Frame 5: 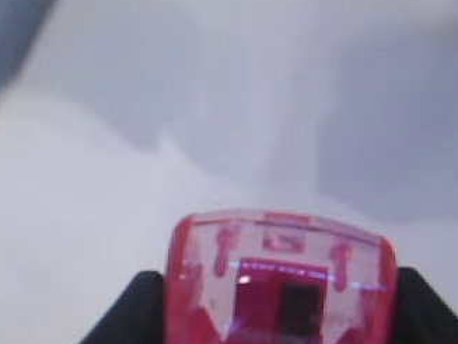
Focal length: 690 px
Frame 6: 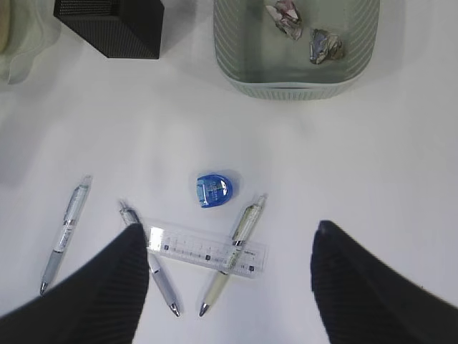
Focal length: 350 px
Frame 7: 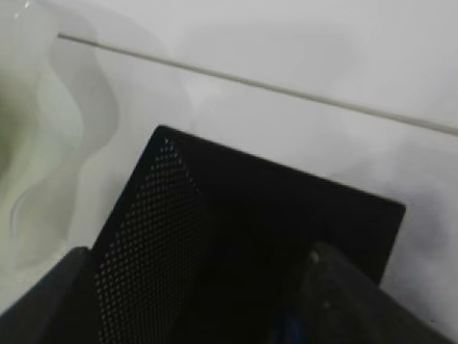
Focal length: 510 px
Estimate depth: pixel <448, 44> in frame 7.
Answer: Depth: 10.3 inches.
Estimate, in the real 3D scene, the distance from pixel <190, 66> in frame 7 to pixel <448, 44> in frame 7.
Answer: The distance is about 5.3 inches.
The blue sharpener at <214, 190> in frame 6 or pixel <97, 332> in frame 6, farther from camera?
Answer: The farther one is the blue sharpener at <214, 190> in frame 6.
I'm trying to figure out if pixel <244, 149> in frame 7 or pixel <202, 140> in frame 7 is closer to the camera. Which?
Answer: Pixel <202, 140> in frame 7, by the look of it.
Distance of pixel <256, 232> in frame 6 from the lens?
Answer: Maybe 15.8 inches.
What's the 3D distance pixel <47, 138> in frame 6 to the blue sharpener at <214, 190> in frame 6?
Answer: My estimate is 9.4 inches.
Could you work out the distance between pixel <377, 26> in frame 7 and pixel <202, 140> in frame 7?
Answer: Just about 6.7 inches.
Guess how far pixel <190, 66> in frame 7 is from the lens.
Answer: Approximately 11.3 inches.
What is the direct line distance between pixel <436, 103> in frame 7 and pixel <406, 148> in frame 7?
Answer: approx 1.1 inches
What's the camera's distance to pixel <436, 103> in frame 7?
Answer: Depth: 9.9 inches.
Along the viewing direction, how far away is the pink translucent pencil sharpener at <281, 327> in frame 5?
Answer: I'd say 4.2 inches.
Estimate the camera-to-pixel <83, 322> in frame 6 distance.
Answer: 2.8 inches, roughly.
